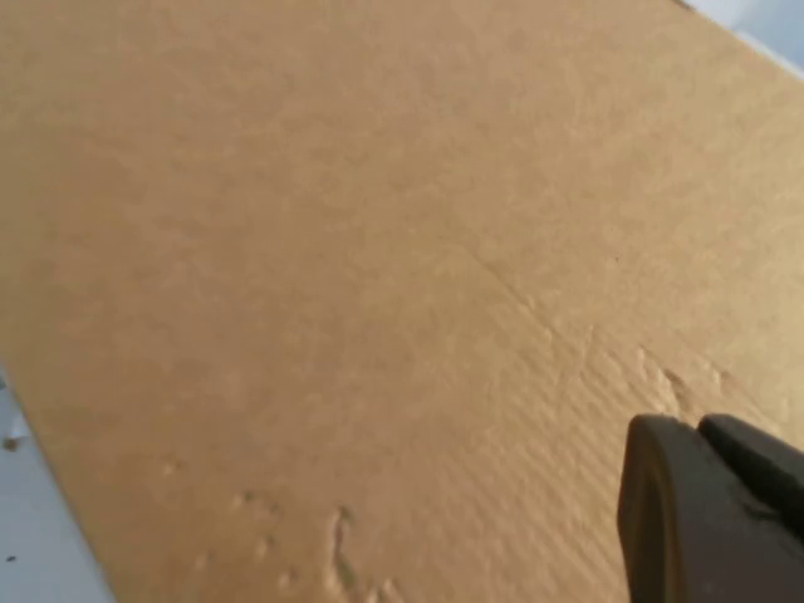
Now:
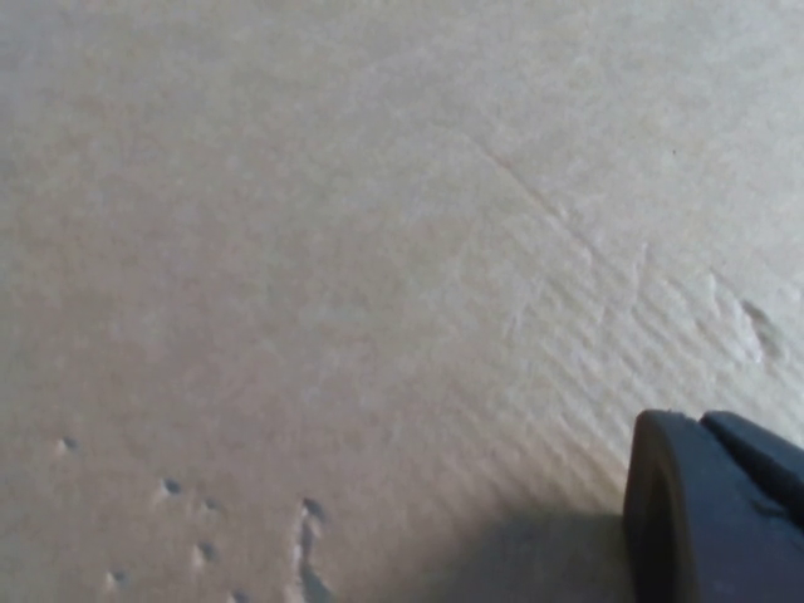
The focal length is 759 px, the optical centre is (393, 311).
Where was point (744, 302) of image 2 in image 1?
[665, 369]
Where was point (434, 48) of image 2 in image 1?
[436, 183]
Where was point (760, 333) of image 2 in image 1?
[677, 393]
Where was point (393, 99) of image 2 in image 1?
[406, 222]
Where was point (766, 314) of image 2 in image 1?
[682, 379]
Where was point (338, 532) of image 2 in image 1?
[363, 527]
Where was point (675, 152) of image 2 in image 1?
[618, 260]
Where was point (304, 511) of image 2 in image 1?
[338, 515]
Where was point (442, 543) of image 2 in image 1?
[437, 537]
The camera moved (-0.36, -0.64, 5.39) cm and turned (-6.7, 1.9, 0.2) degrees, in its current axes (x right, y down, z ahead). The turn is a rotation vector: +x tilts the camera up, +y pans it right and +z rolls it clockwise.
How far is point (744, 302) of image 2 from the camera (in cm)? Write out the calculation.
Match in image 1: (665, 369)
Lens distortion: small
Corrected for the turn = (665, 369) rotated by (6.7, -1.9, -0.2) degrees = (636, 279)
Disparity in x = 636 - 744 = -108 px
Pixels from centre = 636 - 393 = 243 px
Depth = (focal length * move right - pixels from centre * move ahead) / disparity = (759 * (-0.36) - 243 * 5.39) / (-108) = (-273.24 - 1309.77) / (-108) = -1583.01 / (-108) = 14.7 cm
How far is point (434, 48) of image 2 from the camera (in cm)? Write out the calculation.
Match in image 1: (436, 183)
Lens distortion: small
Corrected for the turn = (436, 183) rotated by (6.7, -1.9, -0.2) degrees = (411, 90)
Disparity in y = 90 - 48 = 42 px
Pixels from centre = 90 - 311 = -221 px
Depth = (focal length * move down - pixels from centre * move ahead) / disparity = (759 * (-0.64) - (-221) * 5.39) / 42 = (-485.76 - (-1191.19)) / 42 = 705.43 / 42 = 16.8 cm
